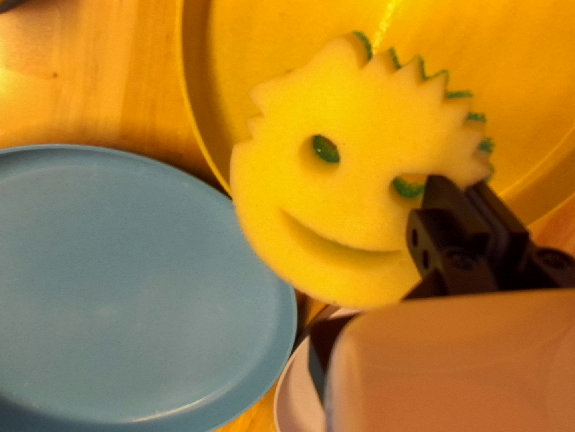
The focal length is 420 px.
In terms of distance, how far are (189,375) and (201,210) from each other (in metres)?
0.144

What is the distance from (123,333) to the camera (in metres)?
0.295

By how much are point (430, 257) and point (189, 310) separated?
204 mm

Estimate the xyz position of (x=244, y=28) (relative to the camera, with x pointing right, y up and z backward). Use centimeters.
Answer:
(-2.1, 9.2, -20.6)

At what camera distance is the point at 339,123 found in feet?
0.488

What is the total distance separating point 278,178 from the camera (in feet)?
0.531

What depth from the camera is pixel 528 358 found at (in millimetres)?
68

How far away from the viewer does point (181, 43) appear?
0.186m

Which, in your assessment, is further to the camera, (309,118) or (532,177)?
(532,177)

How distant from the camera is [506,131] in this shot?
0.252 metres

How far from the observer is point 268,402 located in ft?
1.166

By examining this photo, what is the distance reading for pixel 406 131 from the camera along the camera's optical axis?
0.145m

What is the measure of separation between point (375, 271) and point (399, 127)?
0.057 meters

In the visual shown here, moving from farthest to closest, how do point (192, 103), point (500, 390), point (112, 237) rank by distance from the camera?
point (112, 237) → point (192, 103) → point (500, 390)

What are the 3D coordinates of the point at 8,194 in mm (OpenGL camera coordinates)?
(-156, 12, -235)

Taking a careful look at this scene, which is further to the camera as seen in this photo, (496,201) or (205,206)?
(205,206)

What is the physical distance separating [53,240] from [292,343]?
0.165 meters

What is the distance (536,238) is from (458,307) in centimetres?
26.3

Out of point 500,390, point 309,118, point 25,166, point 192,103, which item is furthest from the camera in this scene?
point 25,166

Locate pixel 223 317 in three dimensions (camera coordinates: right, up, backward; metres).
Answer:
(-0.045, -0.071, -0.298)

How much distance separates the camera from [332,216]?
0.163 metres

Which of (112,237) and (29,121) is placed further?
(112,237)

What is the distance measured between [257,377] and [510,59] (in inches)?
10.29
